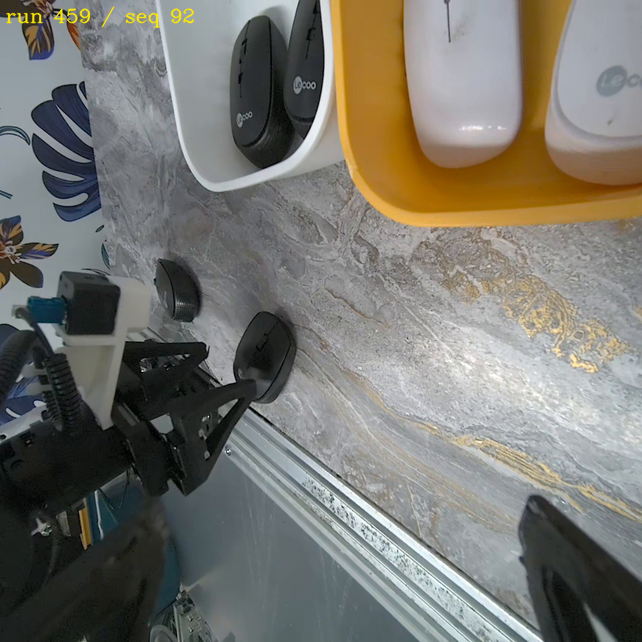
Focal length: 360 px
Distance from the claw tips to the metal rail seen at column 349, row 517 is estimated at 27.1 cm.
